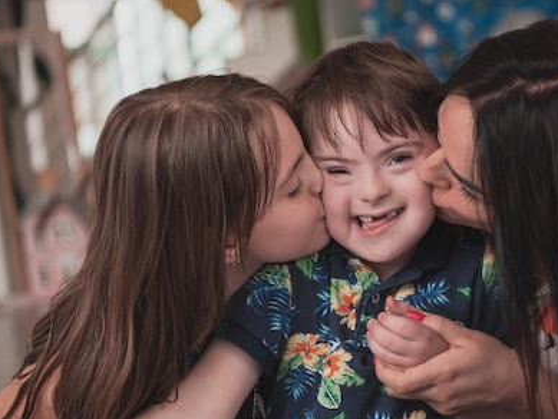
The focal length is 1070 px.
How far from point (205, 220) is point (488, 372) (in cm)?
32

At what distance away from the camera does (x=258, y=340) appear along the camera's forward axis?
1.14m

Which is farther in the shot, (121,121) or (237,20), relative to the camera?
(237,20)

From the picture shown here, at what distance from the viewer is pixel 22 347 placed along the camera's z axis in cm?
455

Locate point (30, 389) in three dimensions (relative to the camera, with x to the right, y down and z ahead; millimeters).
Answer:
(-264, 192, 1153)

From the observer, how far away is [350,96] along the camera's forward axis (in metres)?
1.19

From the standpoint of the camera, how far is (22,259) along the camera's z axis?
6583 mm

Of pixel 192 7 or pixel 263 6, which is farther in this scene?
pixel 263 6

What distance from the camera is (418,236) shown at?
117cm

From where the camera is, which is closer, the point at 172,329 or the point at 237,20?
the point at 172,329

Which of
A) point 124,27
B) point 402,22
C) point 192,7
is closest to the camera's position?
point 192,7

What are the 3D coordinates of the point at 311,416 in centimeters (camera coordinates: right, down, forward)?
(4, 22, 116)

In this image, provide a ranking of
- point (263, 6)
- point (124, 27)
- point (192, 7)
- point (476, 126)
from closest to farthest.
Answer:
1. point (476, 126)
2. point (192, 7)
3. point (263, 6)
4. point (124, 27)

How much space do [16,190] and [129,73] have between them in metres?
2.70

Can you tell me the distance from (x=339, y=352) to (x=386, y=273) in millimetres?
119

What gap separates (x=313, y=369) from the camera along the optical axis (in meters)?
1.16

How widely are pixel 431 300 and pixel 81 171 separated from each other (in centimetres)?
535

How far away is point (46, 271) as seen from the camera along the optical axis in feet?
21.3

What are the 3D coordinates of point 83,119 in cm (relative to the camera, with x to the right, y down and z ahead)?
(-174, -80, 968)

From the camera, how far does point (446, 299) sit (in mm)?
1188

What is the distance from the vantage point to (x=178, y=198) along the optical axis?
1.08m

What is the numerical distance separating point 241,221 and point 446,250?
256 mm

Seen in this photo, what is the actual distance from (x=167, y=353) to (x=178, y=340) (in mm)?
18
